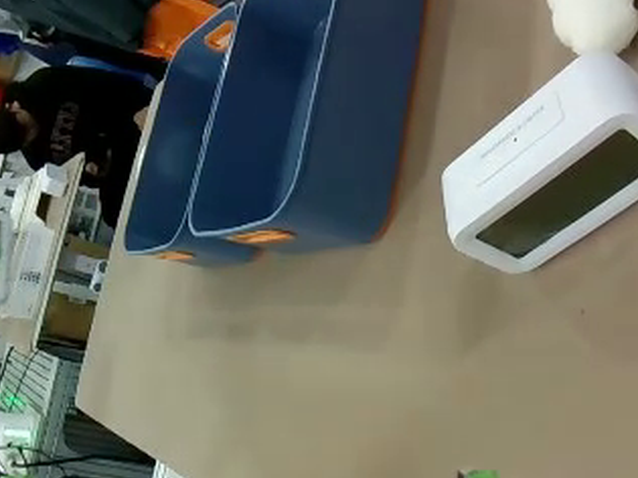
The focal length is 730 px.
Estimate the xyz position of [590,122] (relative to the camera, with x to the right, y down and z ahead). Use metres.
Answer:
(0.133, -0.057, 0.340)

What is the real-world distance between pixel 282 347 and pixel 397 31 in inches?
11.63

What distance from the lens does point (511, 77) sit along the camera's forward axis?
1.648 feet

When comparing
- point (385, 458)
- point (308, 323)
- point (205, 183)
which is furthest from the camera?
point (205, 183)

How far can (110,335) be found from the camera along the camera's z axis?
110.3 cm

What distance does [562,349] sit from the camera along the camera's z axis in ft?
1.327

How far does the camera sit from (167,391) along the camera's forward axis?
2.814ft

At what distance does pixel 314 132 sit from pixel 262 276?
240 mm

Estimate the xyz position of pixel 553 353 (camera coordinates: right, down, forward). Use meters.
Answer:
(0.137, 0.064, 0.408)

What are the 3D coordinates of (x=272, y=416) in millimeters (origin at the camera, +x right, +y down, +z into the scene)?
(-40, 158, 643)

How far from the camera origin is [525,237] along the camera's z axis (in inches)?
16.15

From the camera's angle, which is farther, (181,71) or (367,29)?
(181,71)

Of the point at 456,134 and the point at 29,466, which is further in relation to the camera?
the point at 29,466

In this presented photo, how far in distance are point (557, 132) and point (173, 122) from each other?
625mm

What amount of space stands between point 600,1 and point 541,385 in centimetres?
22.7

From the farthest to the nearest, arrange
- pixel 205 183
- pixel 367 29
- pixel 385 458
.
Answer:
pixel 205 183
pixel 367 29
pixel 385 458

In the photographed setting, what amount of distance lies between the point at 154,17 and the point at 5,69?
2931mm

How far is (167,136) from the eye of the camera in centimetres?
89.1

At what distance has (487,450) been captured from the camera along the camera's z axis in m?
0.427

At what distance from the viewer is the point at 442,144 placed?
0.549 meters

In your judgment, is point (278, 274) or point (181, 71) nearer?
point (278, 274)

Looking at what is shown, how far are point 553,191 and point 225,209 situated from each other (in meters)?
0.388

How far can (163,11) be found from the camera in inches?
83.92
